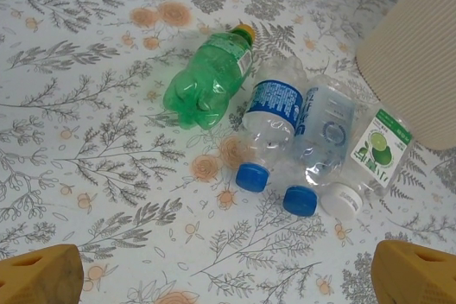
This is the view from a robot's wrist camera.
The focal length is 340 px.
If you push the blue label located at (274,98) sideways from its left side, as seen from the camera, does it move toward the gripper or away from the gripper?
away from the gripper
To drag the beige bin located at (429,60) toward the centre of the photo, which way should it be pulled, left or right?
left
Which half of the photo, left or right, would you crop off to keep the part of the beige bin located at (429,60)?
left
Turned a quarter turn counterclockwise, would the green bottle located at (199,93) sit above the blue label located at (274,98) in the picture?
no
